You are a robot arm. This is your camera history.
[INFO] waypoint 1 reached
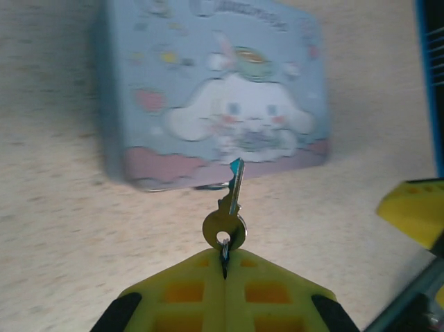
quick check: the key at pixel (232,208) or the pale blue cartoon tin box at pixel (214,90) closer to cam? The key.
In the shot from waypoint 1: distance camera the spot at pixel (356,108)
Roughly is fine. 0.40 m.
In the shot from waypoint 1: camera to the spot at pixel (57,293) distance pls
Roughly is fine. 0.18 m.
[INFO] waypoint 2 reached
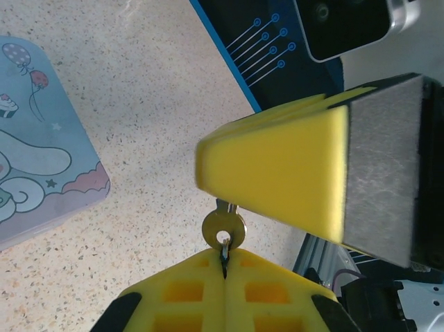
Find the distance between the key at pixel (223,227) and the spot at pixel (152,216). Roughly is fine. 0.23 m.
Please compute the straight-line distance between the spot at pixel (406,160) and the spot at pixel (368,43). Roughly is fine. 0.06 m.
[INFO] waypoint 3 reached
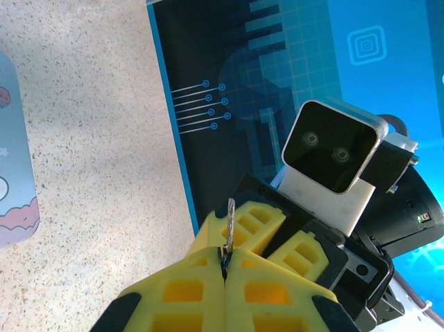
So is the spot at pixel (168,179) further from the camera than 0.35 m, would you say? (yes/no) Yes.
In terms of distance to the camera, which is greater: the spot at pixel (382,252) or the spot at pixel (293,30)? The spot at pixel (293,30).
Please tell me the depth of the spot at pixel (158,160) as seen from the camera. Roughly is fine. 0.55 m.
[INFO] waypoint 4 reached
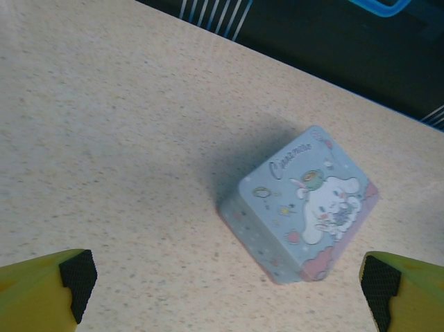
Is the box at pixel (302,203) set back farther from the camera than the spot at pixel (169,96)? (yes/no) No.
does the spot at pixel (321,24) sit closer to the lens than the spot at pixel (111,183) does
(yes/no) No.
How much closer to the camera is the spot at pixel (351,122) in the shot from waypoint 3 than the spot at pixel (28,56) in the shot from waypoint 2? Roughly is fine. 0.05 m.
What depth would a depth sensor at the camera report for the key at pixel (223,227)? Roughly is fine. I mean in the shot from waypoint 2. 0.09 m.
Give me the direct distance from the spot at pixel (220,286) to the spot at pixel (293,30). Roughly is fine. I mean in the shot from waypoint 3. 0.69 m.
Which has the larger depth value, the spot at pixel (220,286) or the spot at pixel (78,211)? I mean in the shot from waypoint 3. The spot at pixel (78,211).
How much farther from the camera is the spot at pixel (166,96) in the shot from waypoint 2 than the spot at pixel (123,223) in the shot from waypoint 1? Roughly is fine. 0.20 m.
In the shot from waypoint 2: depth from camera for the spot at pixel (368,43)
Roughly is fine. 0.11 m.
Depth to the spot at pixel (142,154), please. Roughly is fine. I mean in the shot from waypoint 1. 0.14 m.
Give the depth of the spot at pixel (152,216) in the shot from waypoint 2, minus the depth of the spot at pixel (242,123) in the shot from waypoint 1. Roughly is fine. 0.12 m.
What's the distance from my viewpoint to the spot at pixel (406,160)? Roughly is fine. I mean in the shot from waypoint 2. 0.08 m.
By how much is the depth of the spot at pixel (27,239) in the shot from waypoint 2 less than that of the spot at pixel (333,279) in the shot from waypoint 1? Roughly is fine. 0.14 m.
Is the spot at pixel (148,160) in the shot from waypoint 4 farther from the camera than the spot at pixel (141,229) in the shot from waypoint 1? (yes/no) Yes.
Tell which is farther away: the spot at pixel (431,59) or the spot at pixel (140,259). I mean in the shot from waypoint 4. The spot at pixel (431,59).
